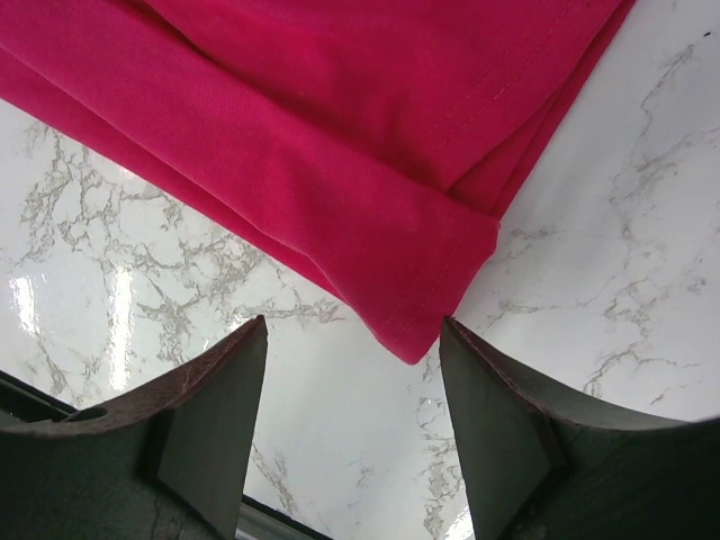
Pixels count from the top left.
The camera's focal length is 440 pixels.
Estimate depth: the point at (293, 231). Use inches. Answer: 7 inches
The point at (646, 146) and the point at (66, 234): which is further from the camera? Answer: The point at (66, 234)
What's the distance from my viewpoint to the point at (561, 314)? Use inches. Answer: 7 inches
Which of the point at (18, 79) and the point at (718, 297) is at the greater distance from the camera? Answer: The point at (18, 79)
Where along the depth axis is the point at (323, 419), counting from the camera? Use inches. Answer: 10 inches
